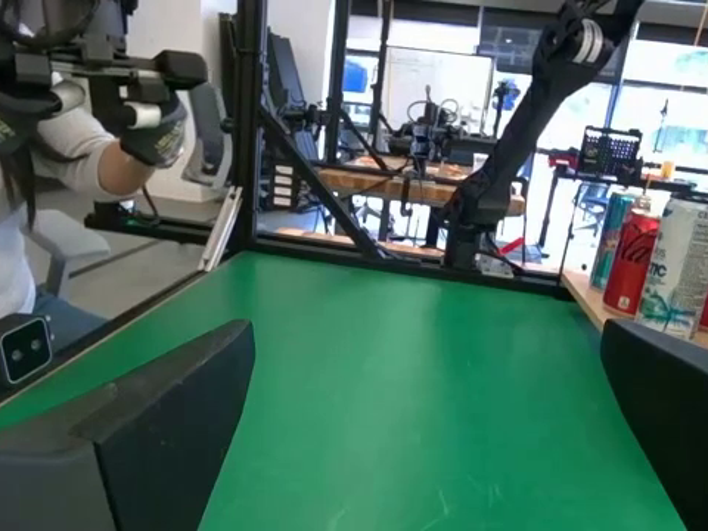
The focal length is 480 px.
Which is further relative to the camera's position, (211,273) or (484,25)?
(484,25)

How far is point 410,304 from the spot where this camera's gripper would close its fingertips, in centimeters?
59.8

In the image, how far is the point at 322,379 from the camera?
1.584 feet

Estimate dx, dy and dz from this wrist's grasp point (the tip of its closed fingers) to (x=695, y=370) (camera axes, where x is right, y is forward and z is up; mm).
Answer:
(37, -33, 1)

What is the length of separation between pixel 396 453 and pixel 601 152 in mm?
3411

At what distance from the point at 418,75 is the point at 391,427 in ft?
7.446

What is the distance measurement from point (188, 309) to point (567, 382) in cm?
46.2

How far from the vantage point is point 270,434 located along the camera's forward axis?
0.396 m

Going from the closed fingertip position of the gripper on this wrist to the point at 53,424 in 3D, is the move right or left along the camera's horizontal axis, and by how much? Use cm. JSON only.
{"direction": "left", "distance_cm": 5.8}

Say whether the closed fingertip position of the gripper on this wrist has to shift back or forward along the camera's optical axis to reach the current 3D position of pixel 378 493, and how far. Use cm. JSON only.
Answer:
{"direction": "forward", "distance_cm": 23.0}

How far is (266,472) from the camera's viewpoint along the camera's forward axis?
352mm

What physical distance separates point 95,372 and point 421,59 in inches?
89.91

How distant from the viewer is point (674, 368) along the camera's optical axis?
0.262 ft

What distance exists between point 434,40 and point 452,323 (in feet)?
11.550

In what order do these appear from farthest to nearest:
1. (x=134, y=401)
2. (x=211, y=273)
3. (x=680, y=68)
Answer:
(x=680, y=68) > (x=211, y=273) > (x=134, y=401)

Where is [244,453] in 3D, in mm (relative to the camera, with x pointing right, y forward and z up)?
(-82, 370, -142)

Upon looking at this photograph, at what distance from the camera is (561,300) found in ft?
2.528

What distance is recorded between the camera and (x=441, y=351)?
56.0 cm

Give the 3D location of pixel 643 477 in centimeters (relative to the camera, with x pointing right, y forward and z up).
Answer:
(23.5, 36.7, -17.2)

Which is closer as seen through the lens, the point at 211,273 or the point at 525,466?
the point at 525,466

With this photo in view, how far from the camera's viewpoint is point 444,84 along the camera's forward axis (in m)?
2.343

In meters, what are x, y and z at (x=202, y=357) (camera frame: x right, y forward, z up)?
(-0.026, 0.086, -0.016)

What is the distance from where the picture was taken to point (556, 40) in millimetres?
543

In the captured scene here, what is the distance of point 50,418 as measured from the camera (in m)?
0.066

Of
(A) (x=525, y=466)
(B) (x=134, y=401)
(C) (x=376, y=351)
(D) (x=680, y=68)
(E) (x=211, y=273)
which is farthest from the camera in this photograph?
(D) (x=680, y=68)

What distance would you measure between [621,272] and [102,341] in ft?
1.954

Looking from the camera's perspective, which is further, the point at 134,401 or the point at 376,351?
the point at 376,351
